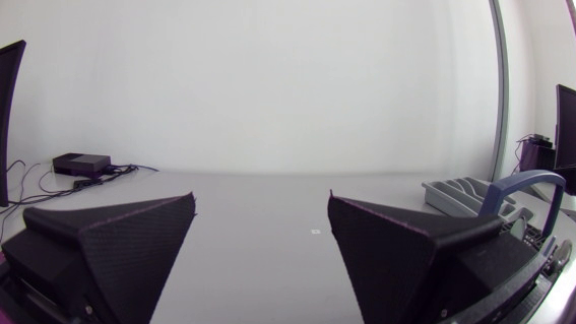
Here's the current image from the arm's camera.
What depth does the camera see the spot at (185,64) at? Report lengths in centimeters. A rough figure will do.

~68 centimeters

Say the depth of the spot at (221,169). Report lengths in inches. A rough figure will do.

~31 inches

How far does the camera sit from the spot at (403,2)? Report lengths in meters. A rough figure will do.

~0.73 meters

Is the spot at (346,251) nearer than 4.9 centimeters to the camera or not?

no

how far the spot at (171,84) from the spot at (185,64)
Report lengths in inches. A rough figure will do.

~3 inches

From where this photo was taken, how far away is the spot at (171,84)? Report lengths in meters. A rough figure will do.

~0.69 meters

